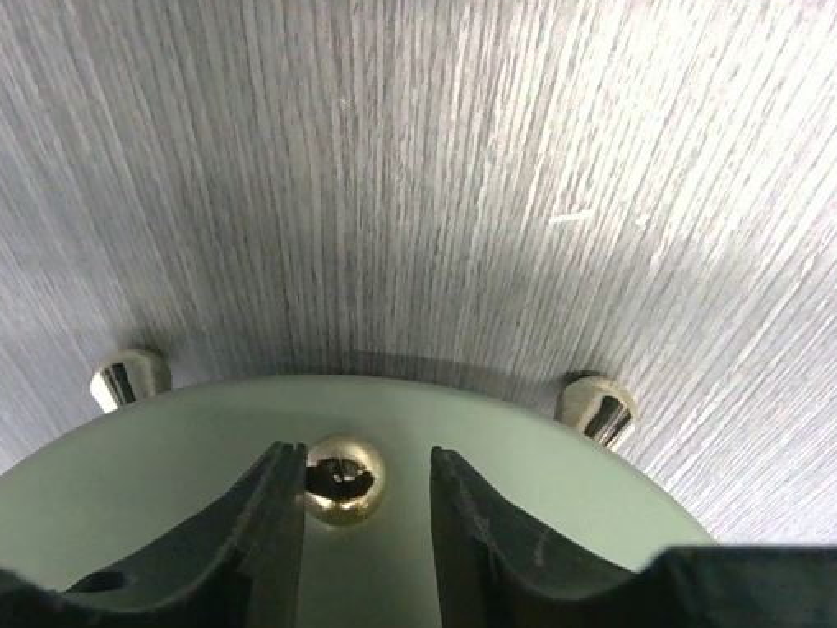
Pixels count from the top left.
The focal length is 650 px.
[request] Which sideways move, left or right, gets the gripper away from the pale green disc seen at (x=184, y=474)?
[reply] right
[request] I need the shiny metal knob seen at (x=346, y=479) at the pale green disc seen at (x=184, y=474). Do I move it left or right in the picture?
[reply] left
